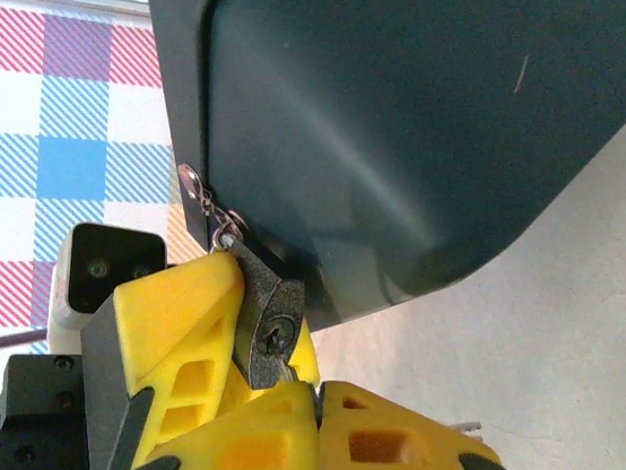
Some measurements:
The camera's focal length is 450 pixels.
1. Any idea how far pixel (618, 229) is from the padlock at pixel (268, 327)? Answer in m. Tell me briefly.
I get 0.130 m.
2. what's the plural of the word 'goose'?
geese
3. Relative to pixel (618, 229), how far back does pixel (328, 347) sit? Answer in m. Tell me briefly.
0.289 m, approximately.
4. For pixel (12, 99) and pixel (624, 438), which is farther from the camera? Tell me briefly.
Pixel (12, 99) is more distant.
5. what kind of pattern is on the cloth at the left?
it's a checked pattern with coloured and white squares.
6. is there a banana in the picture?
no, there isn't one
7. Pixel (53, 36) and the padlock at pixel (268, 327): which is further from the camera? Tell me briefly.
My answer is pixel (53, 36).
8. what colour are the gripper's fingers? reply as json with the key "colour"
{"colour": "yellow"}
